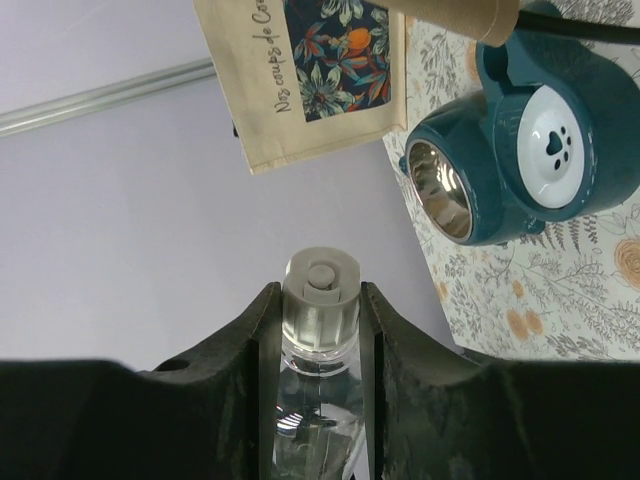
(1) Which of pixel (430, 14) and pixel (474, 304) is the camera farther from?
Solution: pixel (474, 304)
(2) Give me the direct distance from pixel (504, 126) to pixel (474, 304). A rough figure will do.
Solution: roughly 320 millimeters
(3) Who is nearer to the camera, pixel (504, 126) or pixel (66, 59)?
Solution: pixel (504, 126)
